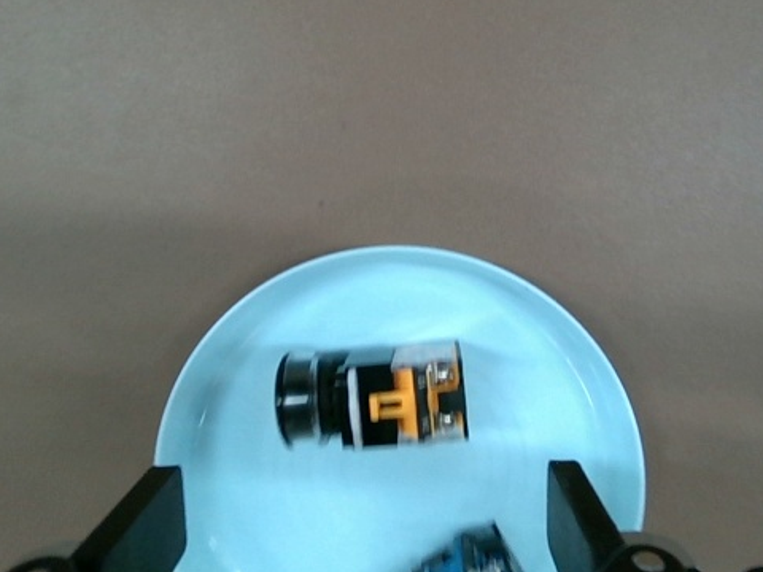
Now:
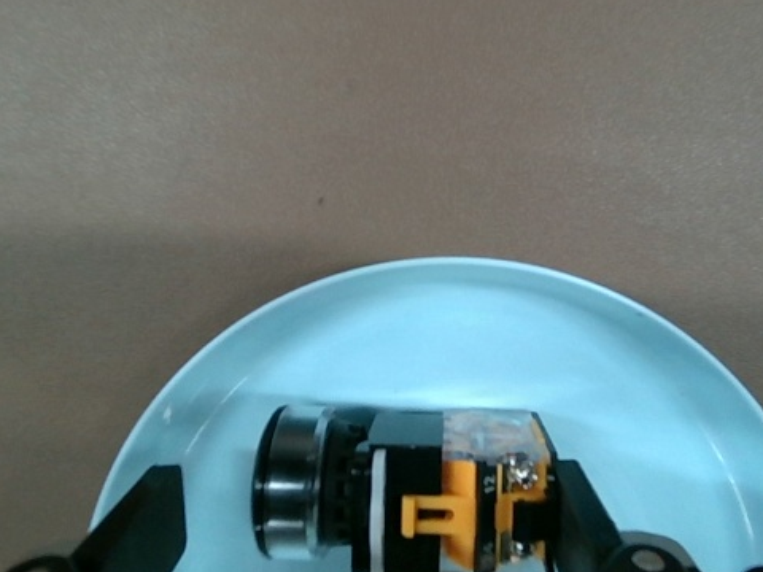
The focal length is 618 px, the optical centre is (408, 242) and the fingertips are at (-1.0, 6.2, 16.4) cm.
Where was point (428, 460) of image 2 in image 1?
[382, 371]
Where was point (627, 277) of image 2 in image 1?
[526, 262]
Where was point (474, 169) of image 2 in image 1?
[427, 186]
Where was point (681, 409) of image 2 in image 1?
[553, 345]
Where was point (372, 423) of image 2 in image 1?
[348, 356]
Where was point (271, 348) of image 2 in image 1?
[280, 308]
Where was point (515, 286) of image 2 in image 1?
[448, 266]
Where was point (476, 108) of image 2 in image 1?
[430, 144]
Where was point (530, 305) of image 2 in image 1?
[458, 278]
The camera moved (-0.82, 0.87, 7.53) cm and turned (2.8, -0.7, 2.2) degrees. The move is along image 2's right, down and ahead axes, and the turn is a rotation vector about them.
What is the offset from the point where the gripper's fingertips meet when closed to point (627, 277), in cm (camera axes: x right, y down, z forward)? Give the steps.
In image 1: (526, 262)
Lens distortion: small
With the camera's turn undone = (526, 262) rotated by (-2.8, 0.7, -2.2) degrees = (535, 288)
Shift in x = 535 − 627 = -92 px
Pixels from centre = 535 − 408 = 127 px
Depth = (focal length × move right − pixels from centre × move ahead) ÷ shift = (618 × (-0.82) − 127 × 7.53) ÷ (-92) = (-506.76 − 956.31) ÷ (-92) = -1463.07 ÷ (-92) = 15.9 cm
Right of the camera = (x − centre x) × depth ÷ focal length = (627 − 408) × 15.9 ÷ 618 = 5.6 cm
Down from the camera = (y − centre y) × depth ÷ focal length = (277 − 242) × 15.9 ÷ 618 = 0.9 cm
Offset = (right, down, depth) − fingertips = (5.6, 0.9, 15.9) − (-1.0, 6.2, 16.4) = (6.6, -5.3, -0.5) cm
Between the fingers? no
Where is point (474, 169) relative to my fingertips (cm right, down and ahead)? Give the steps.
In image 1: (427, 186)
Lens distortion: small
With the camera's turn undone = (427, 186) rotated by (-2.8, 0.7, -2.2) degrees = (433, 215)
Shift in y = 215 − 169 = 46 px
Pixels from centre = 215 − 242 = -27 px
Depth = (focal length × move down − pixels from centre × move ahead) ÷ shift = (618 × 0.87 − (-27) × 7.53) ÷ 46 = (537.66 − (-203.31)) ÷ 46 = 740.97 ÷ 46 = 16.1 cm
Right of the camera = (x − centre x) × depth ÷ focal length = (474 − 408) × 16.1 ÷ 618 = 1.7 cm
Down from the camera = (y − centre y) × depth ÷ focal length = (169 − 242) × 16.1 ÷ 618 = -1.9 cm
Offset = (right, down, depth) − fingertips = (1.7, -1.9, 16.1) − (-1.0, 6.2, 16.4) = (2.7, -8.1, -0.3) cm
Between the fingers? no
